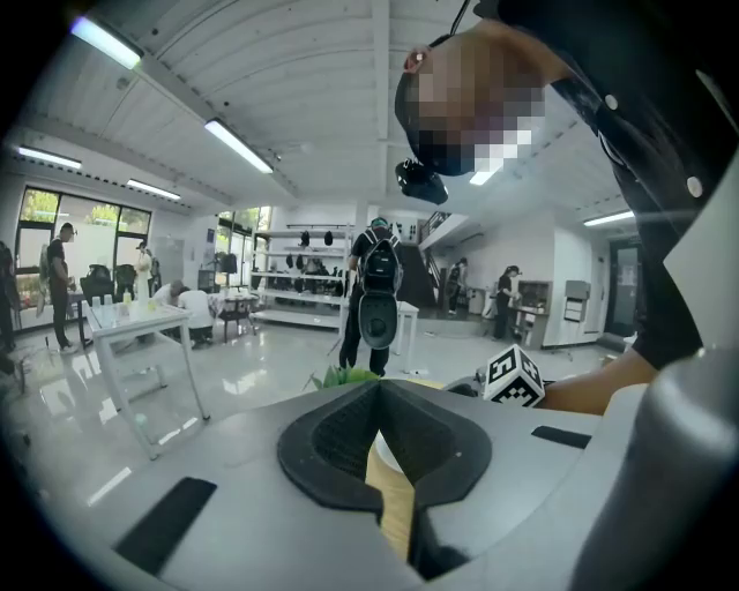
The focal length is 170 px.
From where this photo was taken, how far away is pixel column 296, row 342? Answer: 242.2 cm.
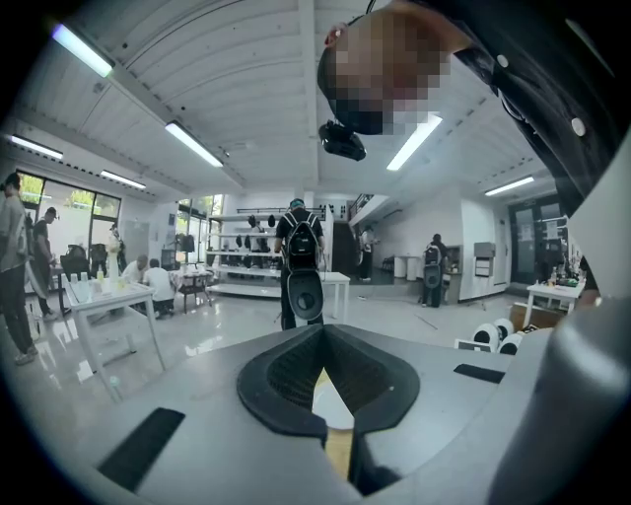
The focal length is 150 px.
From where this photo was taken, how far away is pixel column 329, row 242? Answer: 522.4 cm.
